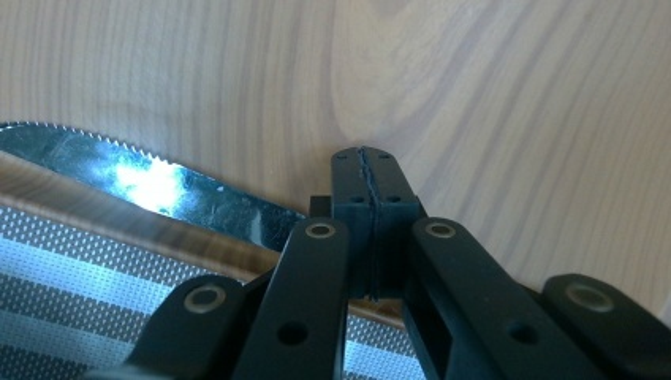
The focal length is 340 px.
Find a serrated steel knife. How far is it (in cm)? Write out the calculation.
Pixel: (103, 162)
Opposite edges: (138, 204), (157, 156)
Span in pixels = √((157 − 138)² + (204 − 156)²) = 52 px
Real span ≈ 1.6 cm
Distance = focal length × real span ÷ span in pixels = 340 × 1.6 ÷ 52 = 10.5 cm
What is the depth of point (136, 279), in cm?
10.9
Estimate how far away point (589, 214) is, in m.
0.119
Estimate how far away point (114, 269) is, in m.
0.108
